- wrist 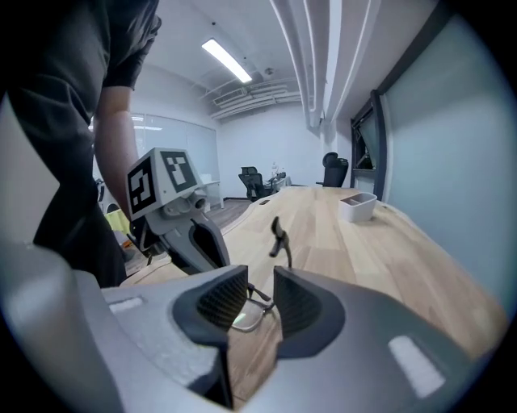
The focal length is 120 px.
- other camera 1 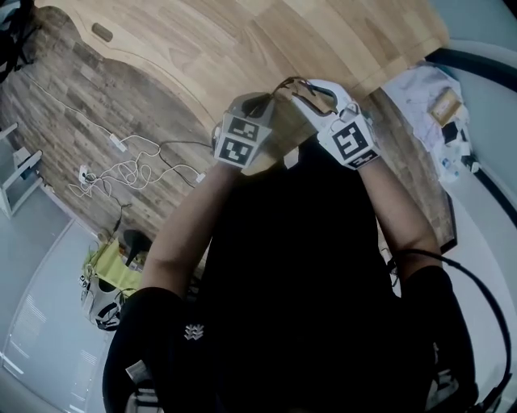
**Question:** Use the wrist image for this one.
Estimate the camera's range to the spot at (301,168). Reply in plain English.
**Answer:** The spot at (301,168) has a depth from the camera of 10.3ft.

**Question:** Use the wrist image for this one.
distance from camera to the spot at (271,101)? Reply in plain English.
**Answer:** The image puts the spot at (271,101) at a depth of 8.7ft.

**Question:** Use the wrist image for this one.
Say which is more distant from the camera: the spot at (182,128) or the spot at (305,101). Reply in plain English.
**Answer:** Between the spot at (182,128) and the spot at (305,101), the object deeper in the scene is the spot at (182,128).

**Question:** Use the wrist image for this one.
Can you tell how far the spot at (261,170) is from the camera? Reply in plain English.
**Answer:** From where the picture was taken, the spot at (261,170) is about 11.6ft away.

